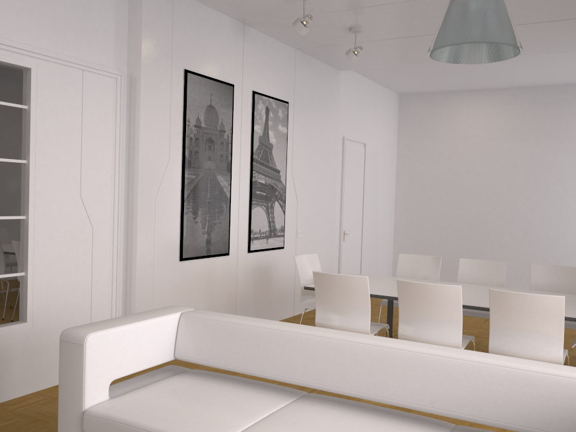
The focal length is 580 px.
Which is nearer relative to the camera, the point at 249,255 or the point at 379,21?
the point at 379,21

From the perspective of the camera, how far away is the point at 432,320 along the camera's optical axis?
424 cm

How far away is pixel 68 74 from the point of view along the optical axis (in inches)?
177

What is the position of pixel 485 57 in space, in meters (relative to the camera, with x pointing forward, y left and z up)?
(3.10, -1.05, 0.84)

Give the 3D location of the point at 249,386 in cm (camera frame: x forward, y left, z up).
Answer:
(301, 20, -88)

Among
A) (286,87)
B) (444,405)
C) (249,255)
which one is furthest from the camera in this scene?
(286,87)

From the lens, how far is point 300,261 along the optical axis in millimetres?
5754

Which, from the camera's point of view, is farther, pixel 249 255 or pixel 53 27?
pixel 249 255

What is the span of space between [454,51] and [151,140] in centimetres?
286

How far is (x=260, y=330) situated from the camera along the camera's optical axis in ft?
9.73

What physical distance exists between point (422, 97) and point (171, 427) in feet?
30.5

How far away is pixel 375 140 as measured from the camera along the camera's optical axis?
10.0 meters

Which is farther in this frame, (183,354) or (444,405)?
(183,354)

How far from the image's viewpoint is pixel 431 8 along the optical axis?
550cm

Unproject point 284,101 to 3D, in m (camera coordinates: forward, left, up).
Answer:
(6.97, 0.05, 1.37)

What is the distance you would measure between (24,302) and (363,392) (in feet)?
9.20

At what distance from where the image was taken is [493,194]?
10.1m

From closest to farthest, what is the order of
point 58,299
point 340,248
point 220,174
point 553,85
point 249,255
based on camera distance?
point 58,299 → point 220,174 → point 249,255 → point 340,248 → point 553,85

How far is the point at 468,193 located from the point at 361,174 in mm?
2198

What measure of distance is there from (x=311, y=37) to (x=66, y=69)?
306 centimetres

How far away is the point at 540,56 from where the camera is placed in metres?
7.81

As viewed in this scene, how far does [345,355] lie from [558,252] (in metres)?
8.08

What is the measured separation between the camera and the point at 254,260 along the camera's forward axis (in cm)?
657
